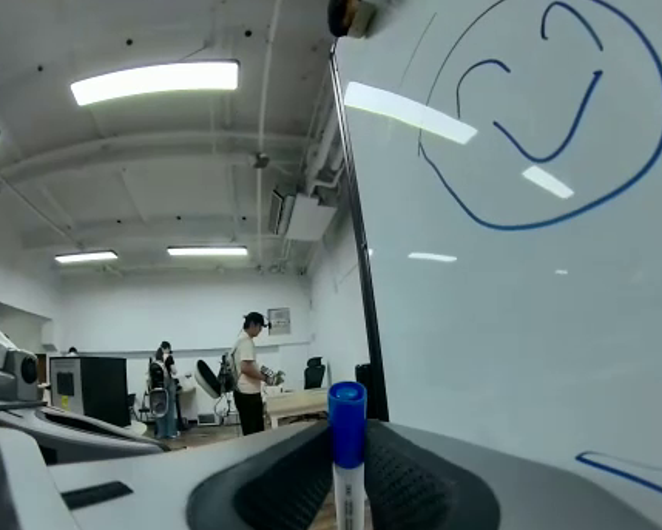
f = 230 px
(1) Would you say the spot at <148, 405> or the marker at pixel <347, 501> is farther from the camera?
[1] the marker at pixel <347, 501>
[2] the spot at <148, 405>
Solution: [2] the spot at <148, 405>
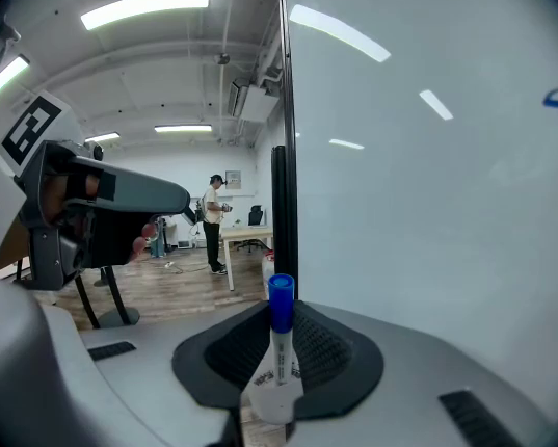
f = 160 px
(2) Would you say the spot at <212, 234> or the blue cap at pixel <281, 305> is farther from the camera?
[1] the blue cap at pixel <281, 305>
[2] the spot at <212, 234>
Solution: [2] the spot at <212, 234>
